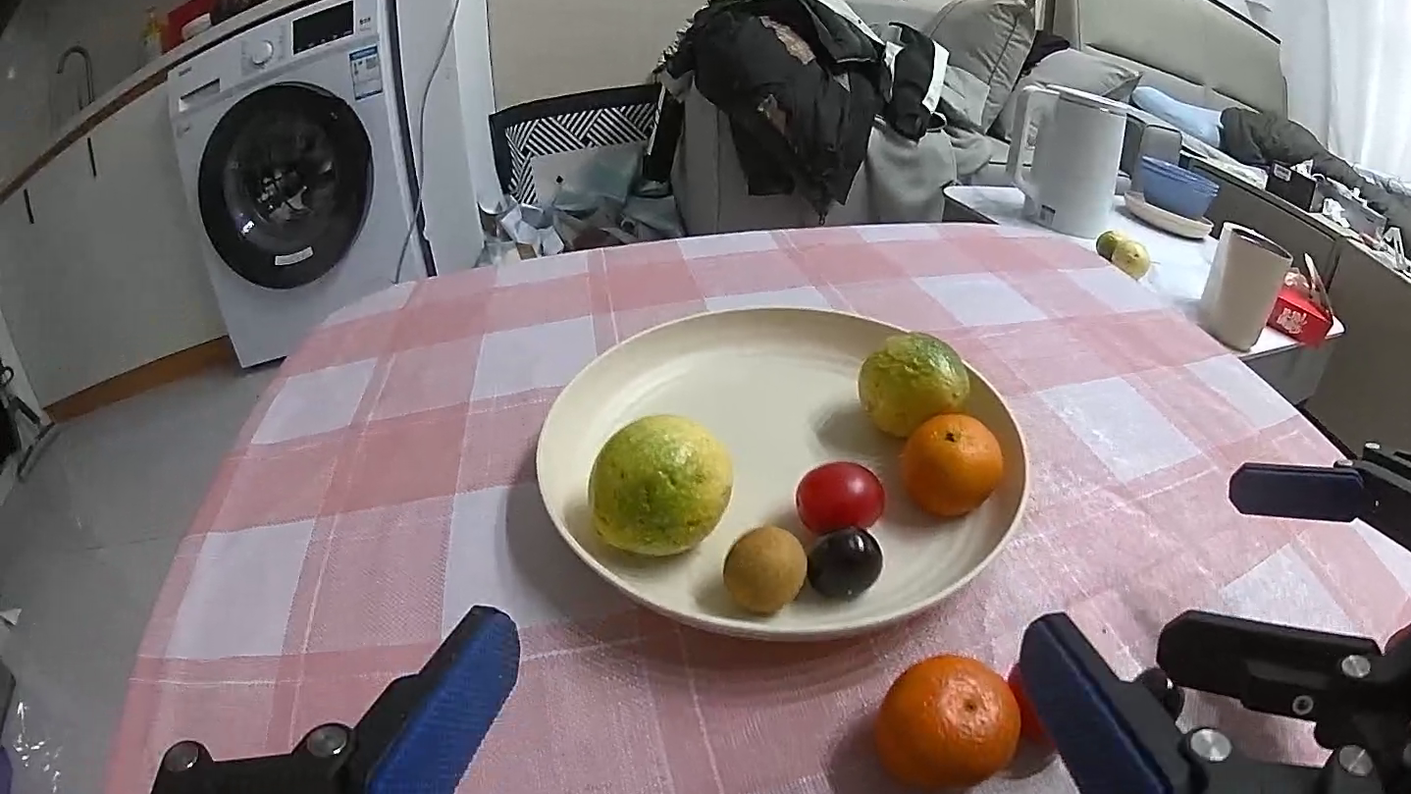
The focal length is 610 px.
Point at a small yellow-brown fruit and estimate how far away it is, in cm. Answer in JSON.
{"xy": [765, 564], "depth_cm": 18.3}
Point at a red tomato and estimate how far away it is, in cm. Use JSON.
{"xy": [842, 493], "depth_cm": 20.7}
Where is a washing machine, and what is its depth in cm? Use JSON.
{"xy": [291, 143], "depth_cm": 94.9}
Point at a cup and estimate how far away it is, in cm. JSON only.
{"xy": [1251, 267], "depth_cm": 50.0}
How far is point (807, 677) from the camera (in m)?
0.180
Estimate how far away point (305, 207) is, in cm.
104.2
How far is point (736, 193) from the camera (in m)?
1.089
